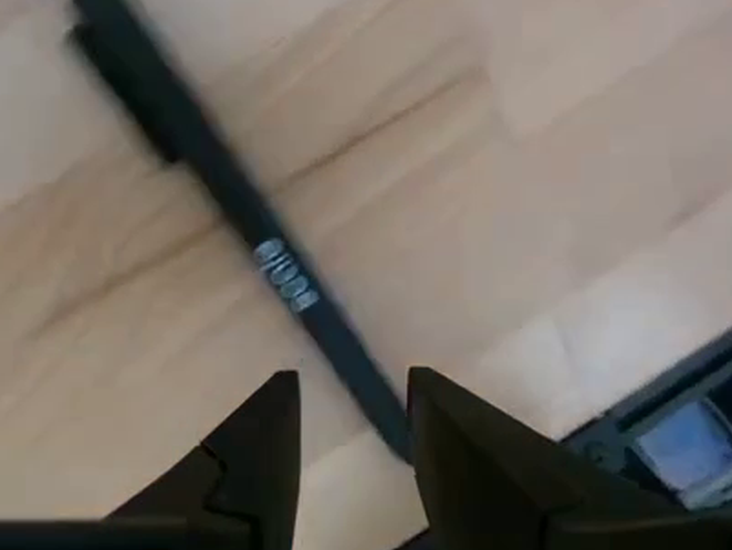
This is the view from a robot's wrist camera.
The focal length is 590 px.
Relative to the camera, the surface at (475, 346) sits at a depth of 166 millimetres.
From the viewpoint of this photo, the black pen at pixel (234, 205) is 123 millimetres away.
In the depth comparison of the surface at (517, 351) and the surface at (457, 26), the closer one is the surface at (457, 26).
The surface at (327, 479) is at a depth of 162 millimetres.
The distance separating the surface at (429, 296) and the black pen at pixel (234, 205) is roughly 58 millimetres.
Measured point to point, the surface at (517, 351) and the surface at (506, 289) are 21 millimetres apart.
A straight line from the surface at (327, 479) to the surface at (457, 26) would be 118 millimetres long.
